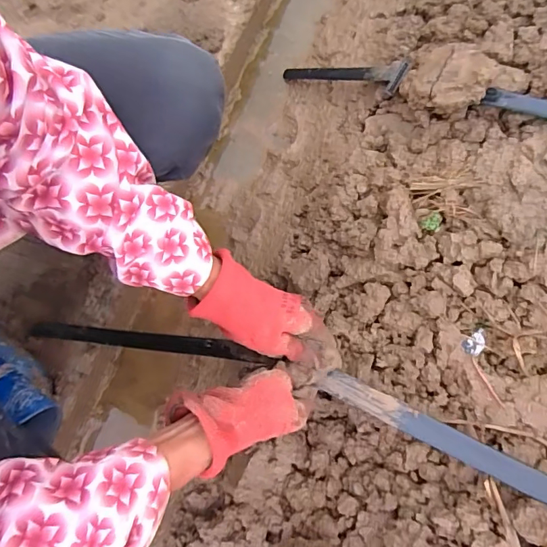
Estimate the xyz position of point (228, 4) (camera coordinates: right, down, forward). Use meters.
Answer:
(-0.073, -0.436, 0.688)

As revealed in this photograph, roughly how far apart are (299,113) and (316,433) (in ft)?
1.589

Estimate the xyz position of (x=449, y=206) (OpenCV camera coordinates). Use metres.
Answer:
(0.202, -0.079, 0.499)

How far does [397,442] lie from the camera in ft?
1.628

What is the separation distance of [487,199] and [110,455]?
439 millimetres

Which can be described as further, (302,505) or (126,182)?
(302,505)

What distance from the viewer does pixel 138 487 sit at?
0.344 m

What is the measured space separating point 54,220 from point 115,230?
0.055 m

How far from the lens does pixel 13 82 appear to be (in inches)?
10.33

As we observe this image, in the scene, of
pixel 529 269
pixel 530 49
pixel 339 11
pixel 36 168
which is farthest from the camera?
pixel 339 11

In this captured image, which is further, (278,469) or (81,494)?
(278,469)

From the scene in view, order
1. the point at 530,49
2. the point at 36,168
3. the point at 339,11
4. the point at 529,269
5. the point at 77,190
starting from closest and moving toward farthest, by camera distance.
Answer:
the point at 36,168
the point at 77,190
the point at 529,269
the point at 530,49
the point at 339,11

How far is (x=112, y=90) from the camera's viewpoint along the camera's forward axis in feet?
1.120

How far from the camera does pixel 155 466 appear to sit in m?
0.358

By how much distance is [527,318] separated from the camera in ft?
1.624

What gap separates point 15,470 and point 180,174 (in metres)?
0.256

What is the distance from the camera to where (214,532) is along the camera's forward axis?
52.8 cm

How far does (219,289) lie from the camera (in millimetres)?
405

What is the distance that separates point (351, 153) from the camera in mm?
585

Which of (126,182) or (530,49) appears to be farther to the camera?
(530,49)

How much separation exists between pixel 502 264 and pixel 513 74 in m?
0.237

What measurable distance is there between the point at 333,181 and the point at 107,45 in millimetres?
323

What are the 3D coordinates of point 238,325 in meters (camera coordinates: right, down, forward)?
(-0.030, 0.044, 0.413)
